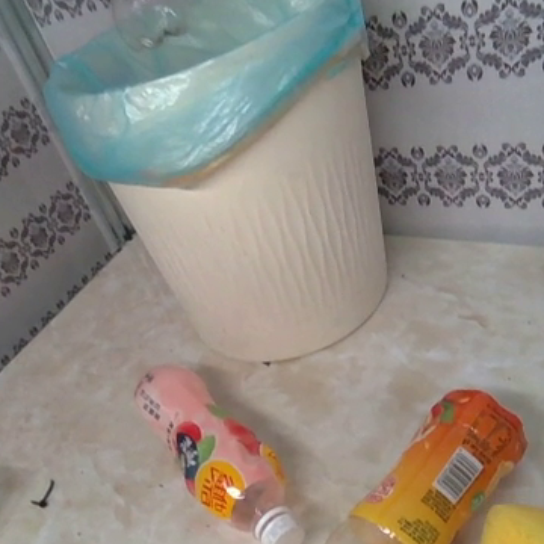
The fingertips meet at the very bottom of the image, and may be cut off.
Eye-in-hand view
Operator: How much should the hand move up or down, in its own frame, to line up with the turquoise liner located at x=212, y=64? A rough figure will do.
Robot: up: 5cm
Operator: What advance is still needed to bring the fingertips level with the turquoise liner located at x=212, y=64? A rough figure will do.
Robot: approximately 36cm
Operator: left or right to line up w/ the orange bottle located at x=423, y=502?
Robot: right
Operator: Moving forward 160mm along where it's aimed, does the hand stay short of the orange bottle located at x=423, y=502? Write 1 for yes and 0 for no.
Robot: 1
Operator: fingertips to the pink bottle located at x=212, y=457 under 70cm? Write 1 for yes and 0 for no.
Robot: 1
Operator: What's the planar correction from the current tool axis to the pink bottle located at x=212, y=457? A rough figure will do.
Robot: right: 1cm / down: 22cm
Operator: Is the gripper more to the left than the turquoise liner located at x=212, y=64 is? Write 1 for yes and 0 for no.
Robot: 1
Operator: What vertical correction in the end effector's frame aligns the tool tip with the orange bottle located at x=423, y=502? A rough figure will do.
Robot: down: 20cm
